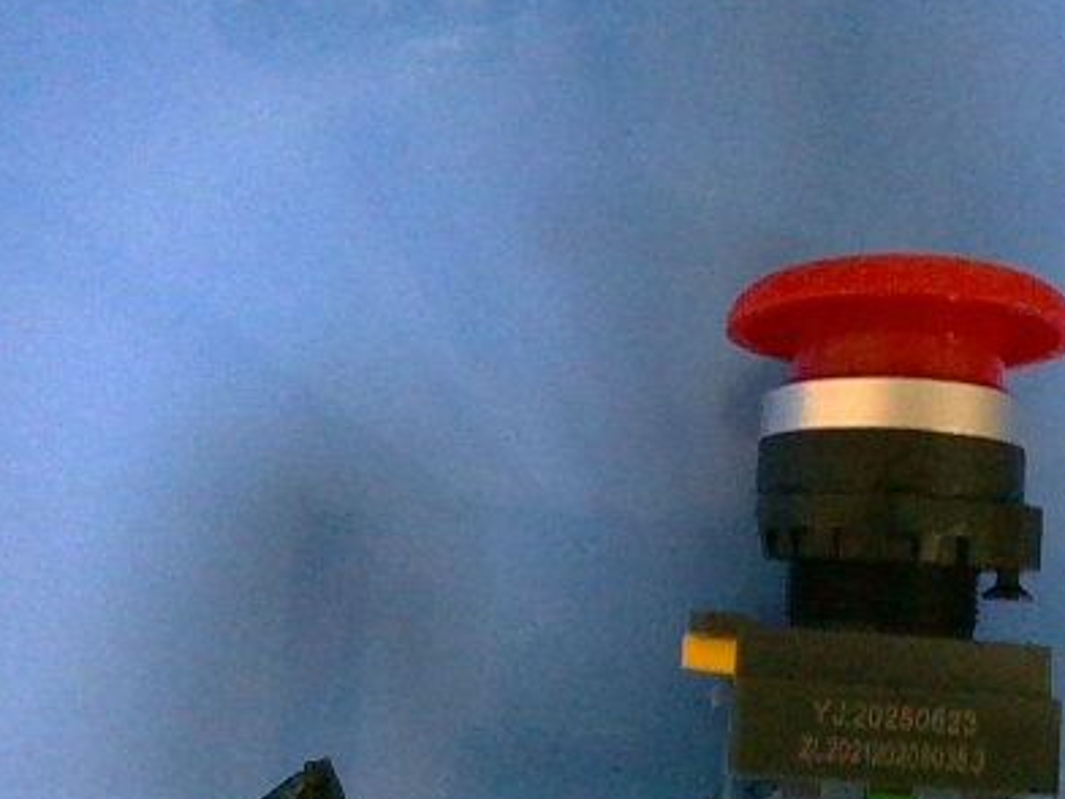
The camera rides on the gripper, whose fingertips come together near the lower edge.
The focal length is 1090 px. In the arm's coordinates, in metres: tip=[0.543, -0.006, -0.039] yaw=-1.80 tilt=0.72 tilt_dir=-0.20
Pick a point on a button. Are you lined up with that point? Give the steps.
Button: pixel (889, 672)
Going straight down, the gripper lands at: (764, 780)
Offset right in the image ~ 0.012 m
Offset up in the image ~ 0.011 m
Image right, in the arm's axes = (cos(yaw), sin(yaw)) = (cos(-1.80), sin(-1.80)) = (-0.227, -0.974)
Image up, in the arm's axes = (-sin(yaw), cos(yaw)) = (0.974, -0.227)
Move = offset right * image right + offset up * image up = 0.012 * (-0.227, -0.974) + 0.011 * (0.974, -0.227) = (0.008, -0.014) m
Target = tip + move = (0.543, -0.006) + (0.008, -0.014) = (0.551, -0.020) m
Distance to move = sqrt(0.008**2 + (-0.014)**2) = 0.016 m
Lined up (within 0.02 m)? 0.016 < 0.02, so yes
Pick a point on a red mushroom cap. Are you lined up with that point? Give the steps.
Red mushroom cap: pixel (900, 316)
Going straight down, the gripper lands at: (764, 780)
Offset right in the image ~ 0.012 m
Offset up in the image ~ 0.044 m
Image right, in the arm's axes = (cos(yaw), sin(yaw)) = (cos(-1.80), sin(-1.80)) = (-0.227, -0.974)
Image up, in the arm's axes = (-sin(yaw), cos(yaw)) = (0.974, -0.227)
Move = offset right * image right + offset up * image up = 0.012 * (-0.227, -0.974) + 0.044 * (0.974, -0.227) = (0.040, -0.022) m
Target = tip + move = (0.543, -0.006) + (0.040, -0.022) = (0.583, -0.028) m
Distance to move = sqrt(0.040**2 + (-0.022)**2) = 0.046 m
Lined up (within 0.02 m)? 0.046 >= 0.02, so no
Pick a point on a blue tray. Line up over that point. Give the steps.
Blue tray: pixel (207, 428)
Going straight down, the gripper lands at: (764, 780)
Offset right in the image ~ -0.069 m
Offset up in the image ~ 0.042 m
Image right, in the arm's axes = (cos(yaw), sin(yaw)) = (cos(-1.80), sin(-1.80)) = (-0.227, -0.974)
Image up, in the arm's axes = (-sin(yaw), cos(yaw)) = (0.974, -0.227)
Move = offset right * image right + offset up * image up = -0.069 * (-0.227, -0.974) + 0.042 * (0.974, -0.227) = (0.057, 0.058) m
Target = tip + move = (0.543, -0.006) + (0.057, 0.058) = (0.600, 0.052) m
Distance to move = sqrt(0.057**2 + 0.058**2) = 0.081 m
Lined up already (within 0.02 m)? 0.081 >= 0.02, so no
